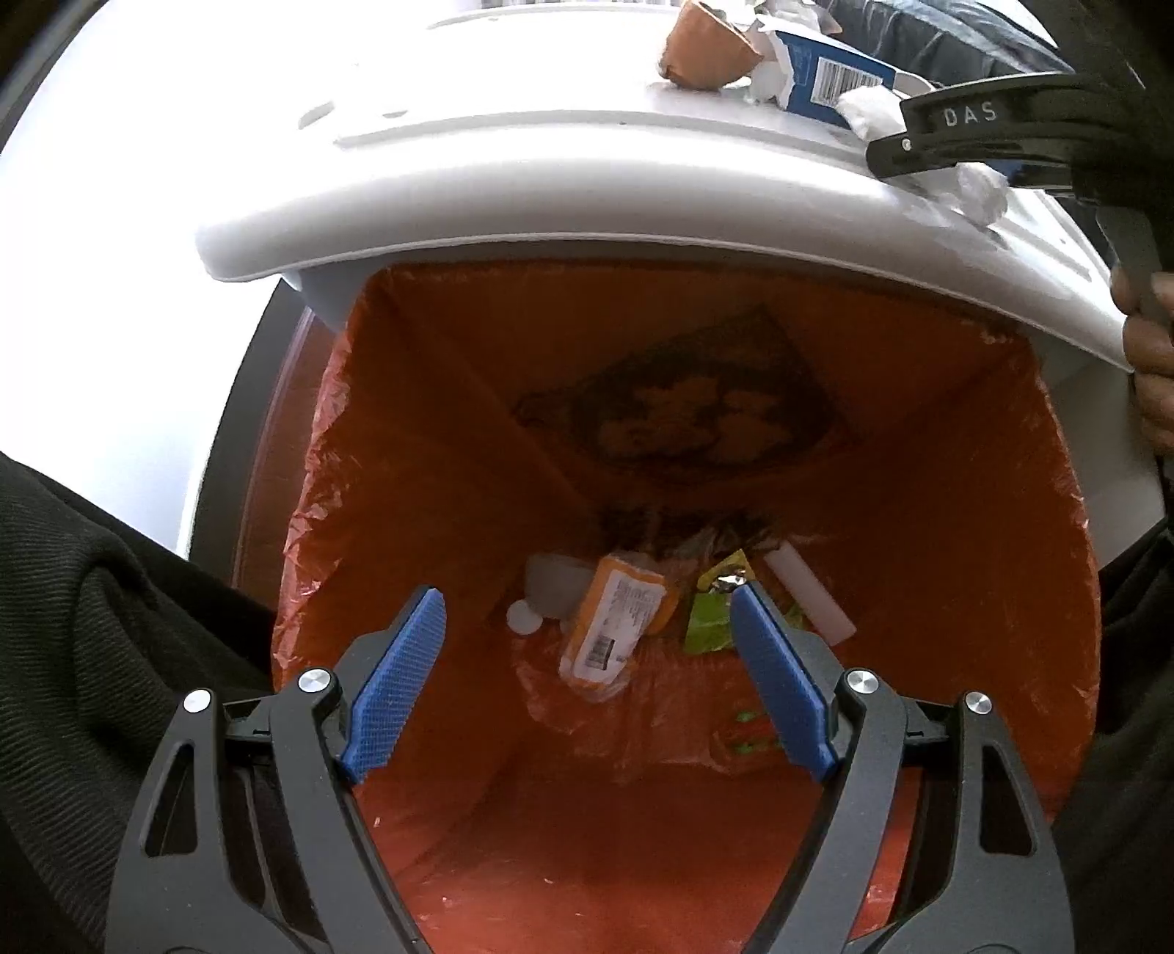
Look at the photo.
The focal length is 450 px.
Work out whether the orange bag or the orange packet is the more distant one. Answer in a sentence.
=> For the orange bag versus the orange packet, the deeper object is the orange packet.
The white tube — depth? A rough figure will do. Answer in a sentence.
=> The range from the camera to the white tube is 372 mm.
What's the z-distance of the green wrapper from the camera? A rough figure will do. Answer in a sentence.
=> The z-distance from the camera to the green wrapper is 364 mm.
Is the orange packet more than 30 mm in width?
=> Yes.
